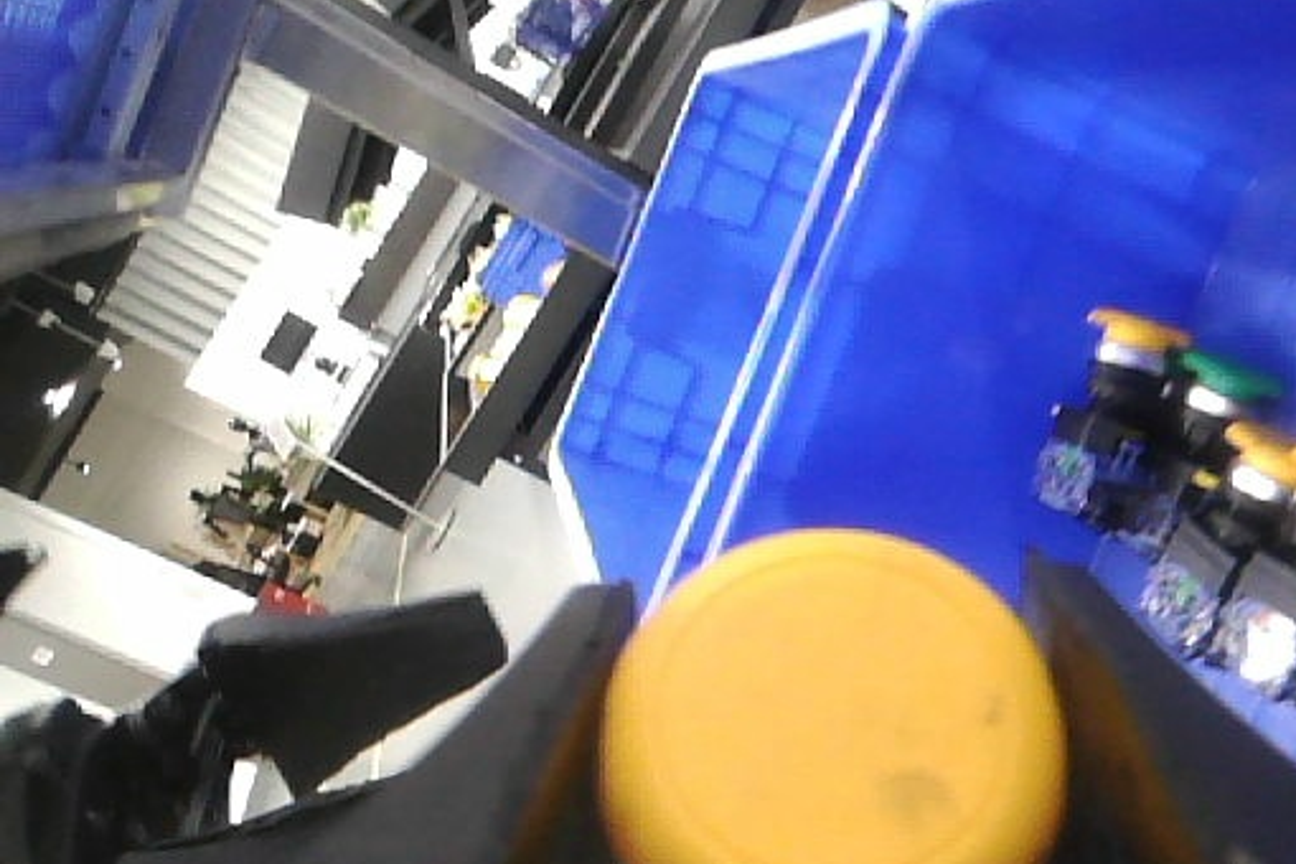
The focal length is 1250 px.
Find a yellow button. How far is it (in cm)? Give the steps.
Location: (832, 743)
Endpoints: (600, 745), (1068, 745)
Size in pixels = 1068 - 600 = 468 px
Physical size ~ 3.6 cm
Distance from the camera = focal length * physical size / size in pixels = 1250 * 3.6 / 468 = 9.6 cm
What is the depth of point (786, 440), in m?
0.485
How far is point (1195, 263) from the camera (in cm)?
52.1
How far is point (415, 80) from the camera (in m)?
0.914
